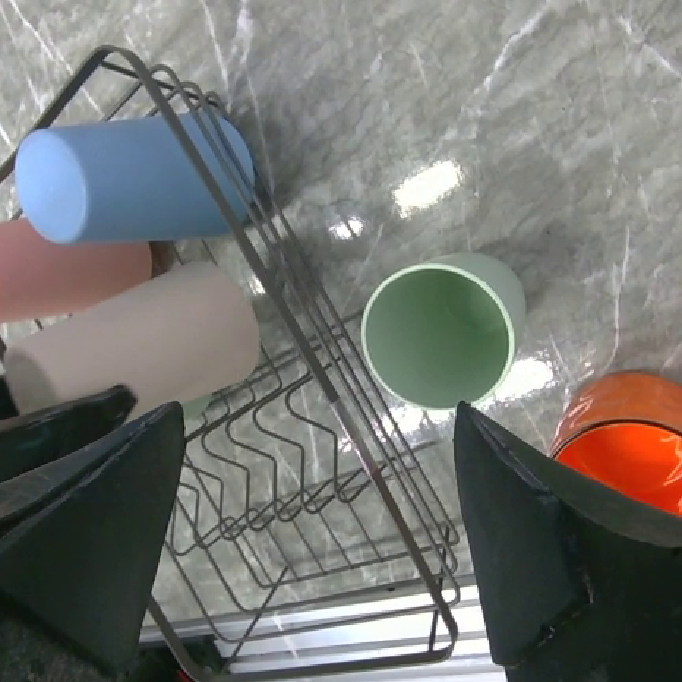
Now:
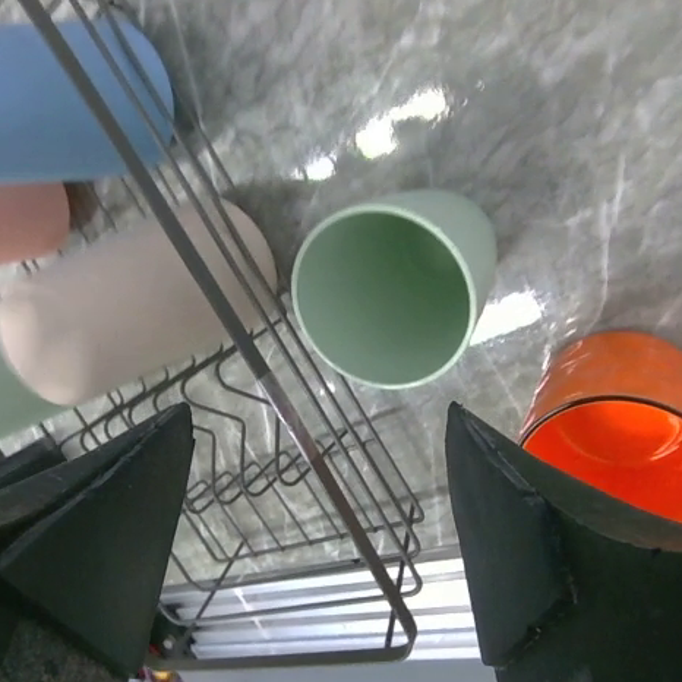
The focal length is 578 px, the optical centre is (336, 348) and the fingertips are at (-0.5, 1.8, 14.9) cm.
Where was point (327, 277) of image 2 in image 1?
[390, 321]
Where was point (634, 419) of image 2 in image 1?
[644, 447]
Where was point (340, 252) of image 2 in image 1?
[403, 302]
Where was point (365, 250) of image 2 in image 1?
[423, 301]
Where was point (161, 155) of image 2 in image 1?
[249, 217]
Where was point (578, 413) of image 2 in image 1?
[596, 439]
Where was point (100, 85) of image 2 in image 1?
[208, 163]
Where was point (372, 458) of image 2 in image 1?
[416, 485]
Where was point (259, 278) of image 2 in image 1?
[322, 324]
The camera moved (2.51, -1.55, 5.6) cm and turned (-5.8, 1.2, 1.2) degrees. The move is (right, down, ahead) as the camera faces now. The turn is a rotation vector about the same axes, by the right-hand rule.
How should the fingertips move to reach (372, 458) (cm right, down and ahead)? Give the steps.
Same point in image 1: (416, 485)
Lens distortion: small
Corrected for the turn = (416, 485) rotated by (5.8, -1.2, -1.2) degrees = (405, 423)
Disparity in y = 423 - 458 = -35 px
Pixels from centre = 423 - 348 = 75 px
Depth = (focal length × move down - pixels from centre × move ahead) / disparity = (578 × (-1.55) - 75 × 5.6) / (-35) = (-895.9 - 420) / (-35) = -1315.9 / (-35) = 37.6 cm
Right of the camera = (x - centre x) × depth / focal length = (372 - 336) × 37.6 / 578 = 2.3 cm
Down from the camera = (y - centre y) × depth / focal length = (458 - 348) × 37.6 / 578 = 7.2 cm
From the fingertips = (right, down, depth) - fingertips = (2.3, 7.2, 37.6) - (-0.5, 1.8, 14.9) = (2.8, 5.4, 22.7) cm
Between the fingers? no
